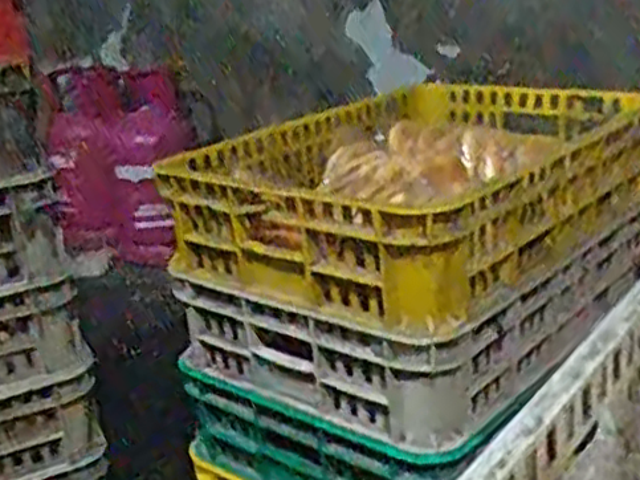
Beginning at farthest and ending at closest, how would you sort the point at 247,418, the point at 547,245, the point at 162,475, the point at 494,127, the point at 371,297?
the point at 494,127 → the point at 162,475 → the point at 247,418 → the point at 547,245 → the point at 371,297

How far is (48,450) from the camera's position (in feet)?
3.821

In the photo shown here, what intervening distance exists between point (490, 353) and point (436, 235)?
0.178 metres

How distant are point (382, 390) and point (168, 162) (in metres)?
0.367

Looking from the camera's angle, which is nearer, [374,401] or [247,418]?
[374,401]

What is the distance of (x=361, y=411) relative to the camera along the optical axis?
0.940 m

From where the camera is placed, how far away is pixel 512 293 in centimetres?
90.9

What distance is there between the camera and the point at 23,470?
1.155 m

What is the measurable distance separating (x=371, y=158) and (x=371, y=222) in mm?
480

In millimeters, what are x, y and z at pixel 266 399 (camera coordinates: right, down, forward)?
(-65, 197, 1040)

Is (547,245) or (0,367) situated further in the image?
(0,367)

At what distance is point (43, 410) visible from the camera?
3.765 ft

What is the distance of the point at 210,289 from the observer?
42.47 inches

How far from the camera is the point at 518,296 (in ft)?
3.042

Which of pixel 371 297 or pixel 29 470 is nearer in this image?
pixel 371 297

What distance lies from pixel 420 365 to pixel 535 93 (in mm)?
671

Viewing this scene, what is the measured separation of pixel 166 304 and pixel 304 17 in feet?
1.395

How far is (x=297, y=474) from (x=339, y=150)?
472 millimetres

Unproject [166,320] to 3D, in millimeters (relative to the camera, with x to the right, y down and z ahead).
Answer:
(-218, 114, 1191)

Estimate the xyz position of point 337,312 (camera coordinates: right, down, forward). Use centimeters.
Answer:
(1.8, 7.7, 89.8)

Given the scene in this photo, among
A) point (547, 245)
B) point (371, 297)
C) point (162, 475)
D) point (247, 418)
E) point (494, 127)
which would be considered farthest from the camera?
point (494, 127)

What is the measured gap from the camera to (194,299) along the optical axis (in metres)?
1.107

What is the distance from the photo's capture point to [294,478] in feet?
3.395
